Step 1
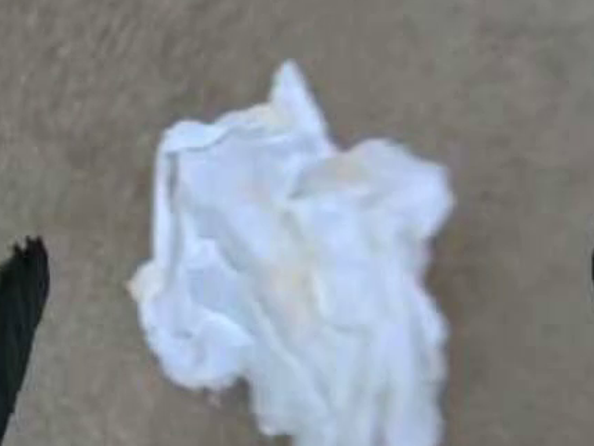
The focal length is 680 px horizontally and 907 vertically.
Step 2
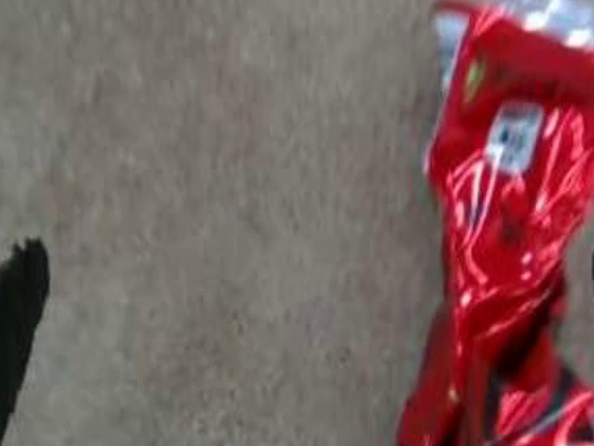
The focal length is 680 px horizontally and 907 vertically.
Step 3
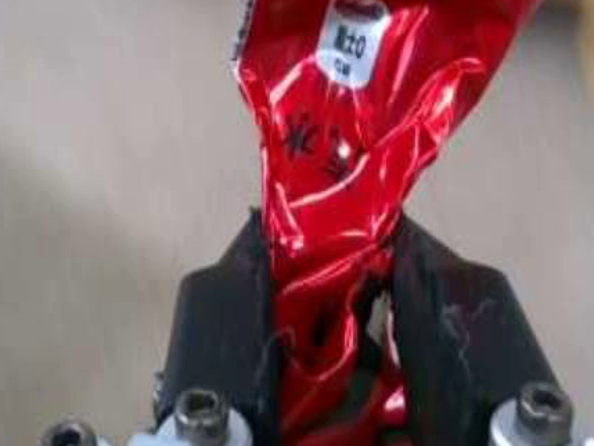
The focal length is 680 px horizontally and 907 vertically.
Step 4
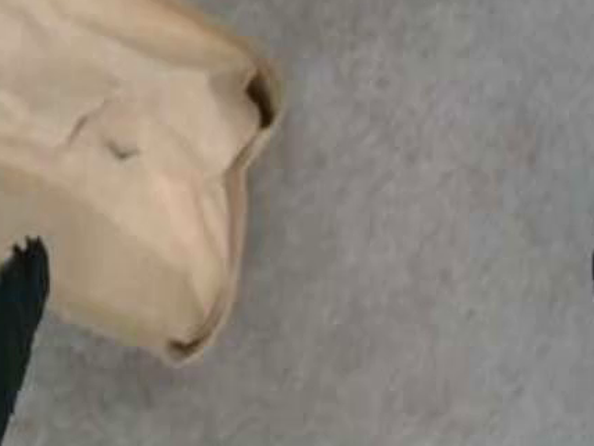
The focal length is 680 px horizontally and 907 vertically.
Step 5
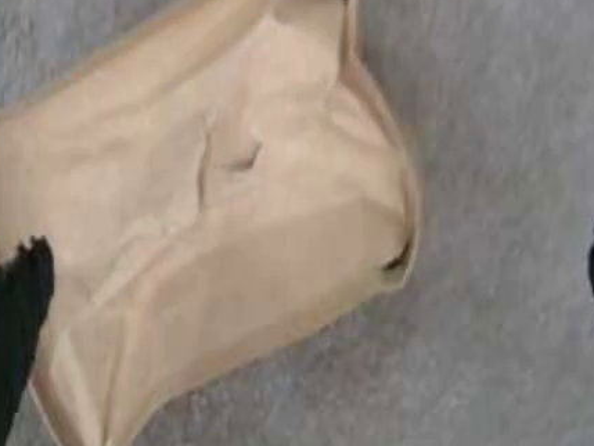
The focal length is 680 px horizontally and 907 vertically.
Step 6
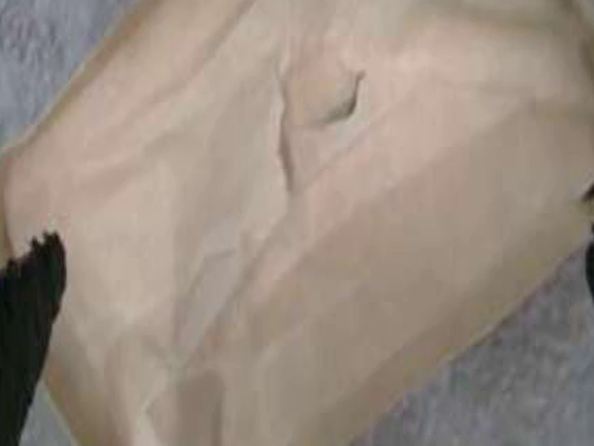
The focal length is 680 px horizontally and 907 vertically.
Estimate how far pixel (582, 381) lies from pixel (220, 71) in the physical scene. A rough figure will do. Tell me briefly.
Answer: Straight-line distance, pixel (220, 71) to pixel (582, 381): 5 in.
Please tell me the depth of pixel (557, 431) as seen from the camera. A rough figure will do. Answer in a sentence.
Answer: The distance between the lens and pixel (557, 431) is 7 in.
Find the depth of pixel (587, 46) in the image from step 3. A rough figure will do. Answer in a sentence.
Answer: The distance between the lens and pixel (587, 46) in the image from step 3 is 54 in.
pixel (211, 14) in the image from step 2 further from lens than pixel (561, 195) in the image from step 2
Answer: Yes.
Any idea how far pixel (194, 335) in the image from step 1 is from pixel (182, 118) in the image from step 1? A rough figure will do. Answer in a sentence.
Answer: A string stretched from pixel (194, 335) in the image from step 1 to pixel (182, 118) in the image from step 1 would measure 2 in.
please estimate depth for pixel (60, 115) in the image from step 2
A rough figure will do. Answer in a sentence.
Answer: Pixel (60, 115) in the image from step 2 has a depth from the camera of 8 in.
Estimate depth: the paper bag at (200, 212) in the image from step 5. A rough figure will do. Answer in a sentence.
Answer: In camera coordinates, the paper bag at (200, 212) in the image from step 5 has a depth of 8 in.
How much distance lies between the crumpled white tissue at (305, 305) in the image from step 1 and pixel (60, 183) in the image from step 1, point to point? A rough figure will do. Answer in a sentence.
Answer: Going straight from the crumpled white tissue at (305, 305) in the image from step 1 to pixel (60, 183) in the image from step 1 covers 3 in.
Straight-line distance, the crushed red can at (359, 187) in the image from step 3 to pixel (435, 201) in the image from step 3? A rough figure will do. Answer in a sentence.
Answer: The actual distance between the crushed red can at (359, 187) in the image from step 3 and pixel (435, 201) in the image from step 3 is close to 37 in.
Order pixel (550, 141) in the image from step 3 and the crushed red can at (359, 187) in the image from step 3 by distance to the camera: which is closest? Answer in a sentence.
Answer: When pixel (550, 141) in the image from step 3 and the crushed red can at (359, 187) in the image from step 3 are compared by distance to the camera, the closer is the crushed red can at (359, 187) in the image from step 3.
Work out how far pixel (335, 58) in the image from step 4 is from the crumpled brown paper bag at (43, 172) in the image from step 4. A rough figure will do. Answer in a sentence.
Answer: The actual distance between pixel (335, 58) in the image from step 4 and the crumpled brown paper bag at (43, 172) in the image from step 4 is close to 6 in.
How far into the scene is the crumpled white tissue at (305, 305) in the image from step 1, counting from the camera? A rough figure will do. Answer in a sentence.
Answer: From the lens, the crumpled white tissue at (305, 305) in the image from step 1 is about 8 in away.
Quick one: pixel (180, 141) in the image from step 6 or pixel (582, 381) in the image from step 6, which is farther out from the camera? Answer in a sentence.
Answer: Comparing how far pixel (582, 381) in the image from step 6 and pixel (180, 141) in the image from step 6 are from the camera, the farther is pixel (582, 381) in the image from step 6.
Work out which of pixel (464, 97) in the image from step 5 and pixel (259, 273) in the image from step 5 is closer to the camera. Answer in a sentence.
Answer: Between pixel (259, 273) in the image from step 5 and pixel (464, 97) in the image from step 5, the nearer to the camera turns out to be pixel (259, 273) in the image from step 5.
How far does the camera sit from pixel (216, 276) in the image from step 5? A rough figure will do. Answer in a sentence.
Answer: Along the camera's viewing axis, pixel (216, 276) in the image from step 5 is 8 in out.
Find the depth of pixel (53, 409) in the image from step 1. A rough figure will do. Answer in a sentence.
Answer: Pixel (53, 409) in the image from step 1 lies at roughly 8 in from the camera.
